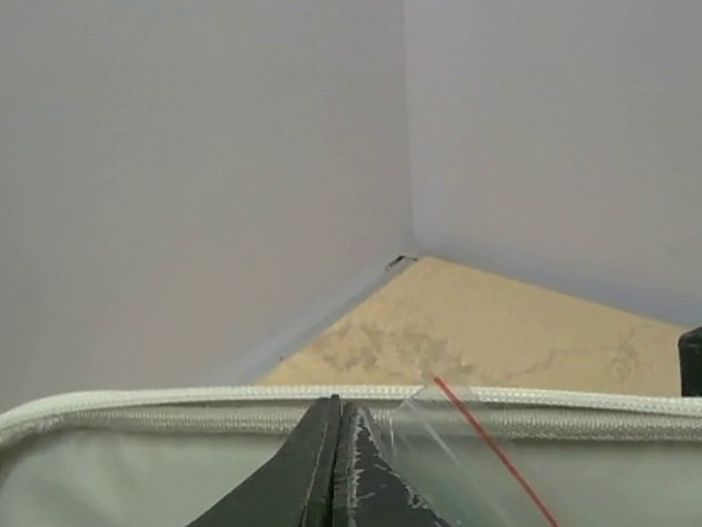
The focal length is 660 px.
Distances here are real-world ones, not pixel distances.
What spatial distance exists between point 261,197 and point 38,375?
26.3 centimetres

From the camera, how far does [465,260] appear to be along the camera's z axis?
2.823 ft

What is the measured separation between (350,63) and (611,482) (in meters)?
0.634

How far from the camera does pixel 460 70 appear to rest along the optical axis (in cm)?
76.3

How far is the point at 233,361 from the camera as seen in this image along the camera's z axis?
2.221 feet

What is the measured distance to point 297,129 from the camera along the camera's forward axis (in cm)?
68.4

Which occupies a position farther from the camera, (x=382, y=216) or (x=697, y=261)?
(x=382, y=216)

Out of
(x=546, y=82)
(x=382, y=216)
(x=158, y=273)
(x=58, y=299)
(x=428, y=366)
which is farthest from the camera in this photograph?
(x=382, y=216)

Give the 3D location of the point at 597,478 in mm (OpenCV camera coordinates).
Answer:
(60, 52, 154)

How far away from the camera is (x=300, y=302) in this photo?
2.434 ft

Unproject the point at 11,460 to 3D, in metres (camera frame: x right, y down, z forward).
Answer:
(-0.098, 0.057, 0.189)

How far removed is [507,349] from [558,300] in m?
0.116

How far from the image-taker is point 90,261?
0.531 m

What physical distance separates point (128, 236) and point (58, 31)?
16.0 centimetres

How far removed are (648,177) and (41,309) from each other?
0.579m

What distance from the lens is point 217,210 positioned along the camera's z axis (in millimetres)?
623

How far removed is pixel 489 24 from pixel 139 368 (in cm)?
50.3

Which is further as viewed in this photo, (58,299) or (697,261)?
(697,261)

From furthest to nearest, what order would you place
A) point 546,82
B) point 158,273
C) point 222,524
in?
1. point 546,82
2. point 158,273
3. point 222,524

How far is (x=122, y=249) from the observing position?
0.552 metres

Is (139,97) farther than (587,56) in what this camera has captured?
No

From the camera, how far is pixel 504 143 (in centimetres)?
76.3

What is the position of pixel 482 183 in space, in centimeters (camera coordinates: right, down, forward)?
(15.9, -9.5, 80.2)
